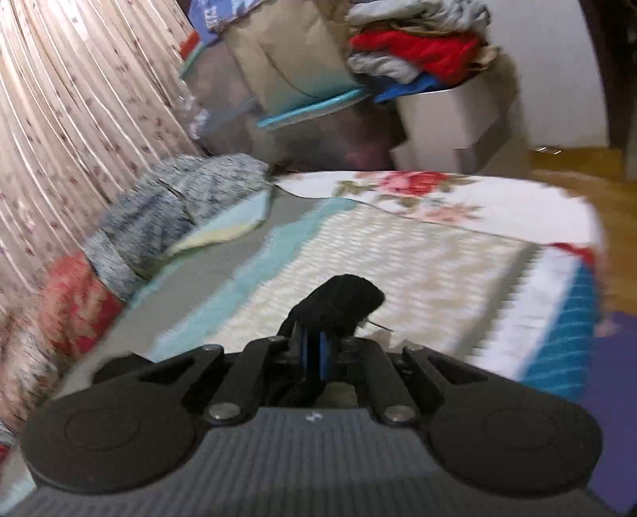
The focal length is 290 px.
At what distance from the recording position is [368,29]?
1.227 ft

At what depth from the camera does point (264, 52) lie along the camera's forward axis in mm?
545

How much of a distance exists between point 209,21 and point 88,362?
872 millimetres

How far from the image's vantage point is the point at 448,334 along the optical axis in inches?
8.48

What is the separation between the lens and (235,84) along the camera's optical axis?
2.885ft

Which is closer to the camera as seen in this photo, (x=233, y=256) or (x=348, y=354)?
(x=348, y=354)

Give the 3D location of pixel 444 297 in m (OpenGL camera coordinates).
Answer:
(0.118, -0.037, -0.244)

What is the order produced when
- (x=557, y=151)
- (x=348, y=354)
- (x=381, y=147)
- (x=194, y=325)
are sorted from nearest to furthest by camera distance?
(x=348, y=354) < (x=194, y=325) < (x=381, y=147) < (x=557, y=151)

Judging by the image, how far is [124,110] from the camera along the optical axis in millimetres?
1021

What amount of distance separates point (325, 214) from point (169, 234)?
1.449 ft

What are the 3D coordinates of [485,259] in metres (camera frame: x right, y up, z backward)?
(0.167, -0.004, -0.251)

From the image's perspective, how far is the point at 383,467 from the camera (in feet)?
0.133

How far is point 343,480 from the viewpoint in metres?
0.038

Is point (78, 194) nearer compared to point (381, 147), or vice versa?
point (381, 147)

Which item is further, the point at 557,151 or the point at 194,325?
the point at 557,151

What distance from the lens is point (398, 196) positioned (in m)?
0.424

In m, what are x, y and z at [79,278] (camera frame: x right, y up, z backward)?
(-0.578, -0.058, -0.578)

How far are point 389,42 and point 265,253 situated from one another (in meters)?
0.391

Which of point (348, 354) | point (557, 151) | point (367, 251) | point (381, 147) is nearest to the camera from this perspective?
point (348, 354)

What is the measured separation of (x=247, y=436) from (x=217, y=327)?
1.182 feet

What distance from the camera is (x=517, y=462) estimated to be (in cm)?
3.4

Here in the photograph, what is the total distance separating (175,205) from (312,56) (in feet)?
1.582

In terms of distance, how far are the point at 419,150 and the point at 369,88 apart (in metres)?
0.146
